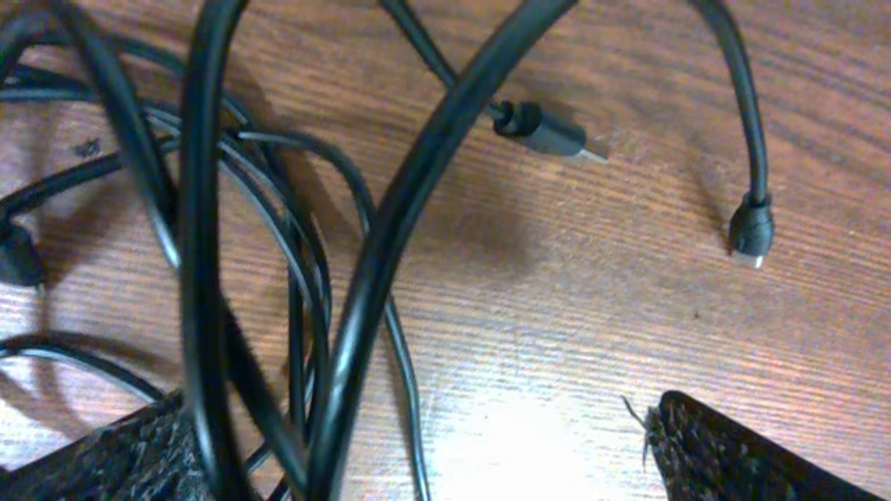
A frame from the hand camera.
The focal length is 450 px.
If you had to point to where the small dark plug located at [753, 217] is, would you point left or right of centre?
Right
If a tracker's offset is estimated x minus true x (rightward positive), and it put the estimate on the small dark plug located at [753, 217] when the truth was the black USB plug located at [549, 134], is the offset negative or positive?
Positive
